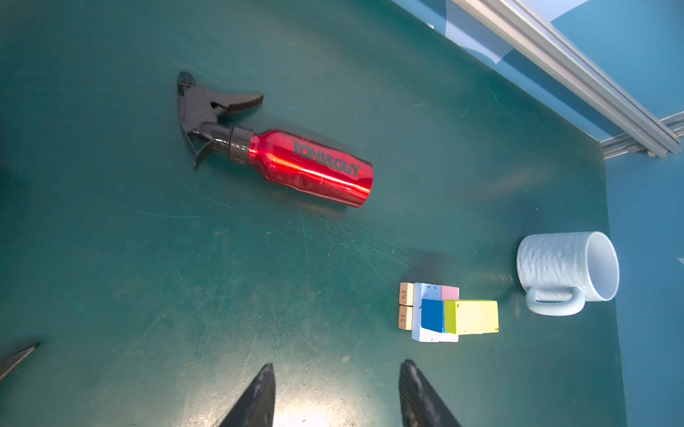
To centre the mug in the shot, which way should the camera pan, right or left?
a) right
b) left
a) right
If you stood behind the camera looking the way it points, which hand would be on the side of the mug: right or left?
a) left
b) right
b) right
Which side of the yellow-green block at pixel (469, 316) do I put my fingers on to slide it closer to the gripper, left or right, in the camera view?
a) left
b) right
b) right
Is 'go right' good advice for getting the gripper to the yellow-green block at pixel (469, 316), judging by the camera view?
a) no
b) yes
b) yes
